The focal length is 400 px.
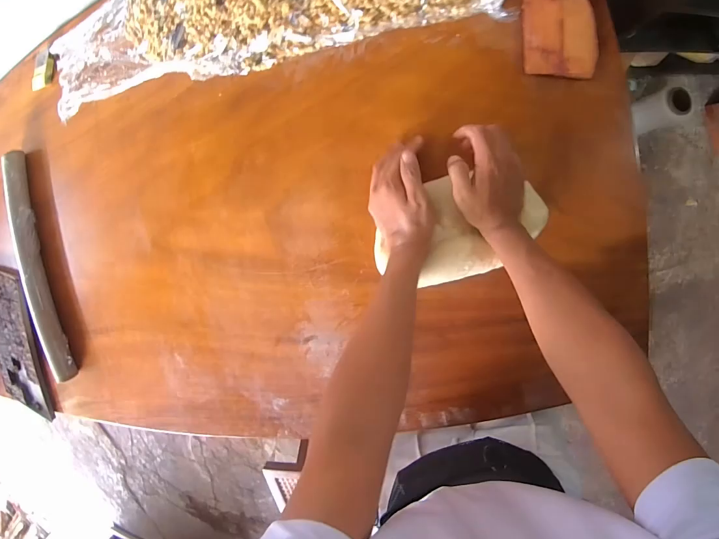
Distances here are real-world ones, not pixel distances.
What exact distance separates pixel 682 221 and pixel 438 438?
1.180 m

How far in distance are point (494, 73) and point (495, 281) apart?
301mm

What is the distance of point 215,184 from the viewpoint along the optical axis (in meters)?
0.590

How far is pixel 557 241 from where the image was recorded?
0.520m

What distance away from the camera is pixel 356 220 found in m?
0.567

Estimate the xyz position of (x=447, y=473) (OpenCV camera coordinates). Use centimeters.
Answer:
(11.3, 29.6, 51.4)

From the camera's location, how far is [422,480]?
1.707 ft

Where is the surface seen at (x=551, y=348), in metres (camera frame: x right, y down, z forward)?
(0.189, 0.084, 0.363)

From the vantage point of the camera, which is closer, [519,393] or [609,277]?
[609,277]

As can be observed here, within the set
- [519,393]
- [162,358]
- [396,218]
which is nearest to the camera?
[396,218]

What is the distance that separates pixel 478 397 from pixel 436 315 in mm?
159

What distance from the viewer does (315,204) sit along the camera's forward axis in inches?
22.54

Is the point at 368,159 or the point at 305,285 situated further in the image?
the point at 305,285

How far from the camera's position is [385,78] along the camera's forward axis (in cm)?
51.5

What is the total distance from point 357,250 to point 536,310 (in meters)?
0.275

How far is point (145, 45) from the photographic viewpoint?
0.531 m

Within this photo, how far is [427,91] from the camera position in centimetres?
51.4

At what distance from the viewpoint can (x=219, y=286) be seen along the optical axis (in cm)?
62.6

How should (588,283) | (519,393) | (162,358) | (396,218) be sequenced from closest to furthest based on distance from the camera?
(396,218) → (588,283) → (519,393) → (162,358)

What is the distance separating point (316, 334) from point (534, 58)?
52.0cm

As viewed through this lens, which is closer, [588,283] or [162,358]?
[588,283]

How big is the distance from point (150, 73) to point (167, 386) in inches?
22.36

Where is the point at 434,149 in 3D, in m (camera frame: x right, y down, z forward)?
(0.102, -0.166, 0.530)
